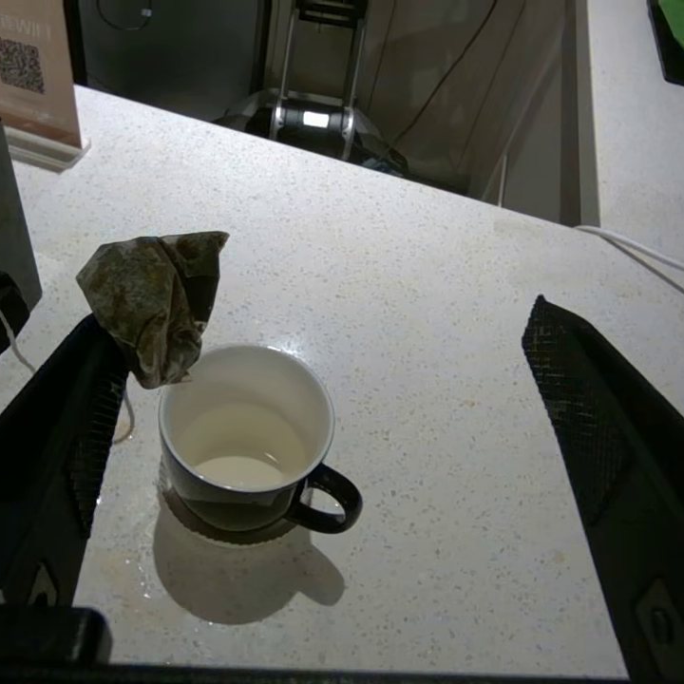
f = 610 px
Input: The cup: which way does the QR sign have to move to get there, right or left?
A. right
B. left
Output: A
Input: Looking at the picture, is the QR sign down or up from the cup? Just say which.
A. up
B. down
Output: A
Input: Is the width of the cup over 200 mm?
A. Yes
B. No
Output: B
